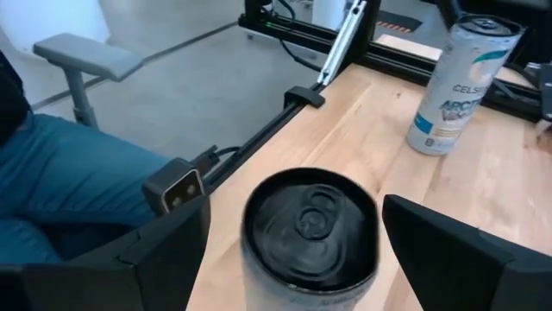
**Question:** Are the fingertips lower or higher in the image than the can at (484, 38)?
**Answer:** Lower.

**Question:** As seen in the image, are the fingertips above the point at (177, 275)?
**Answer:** Yes.

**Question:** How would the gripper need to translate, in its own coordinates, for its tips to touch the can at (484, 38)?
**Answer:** 184 millimetres to the right, 69 millimetres up, 182 millimetres forward.

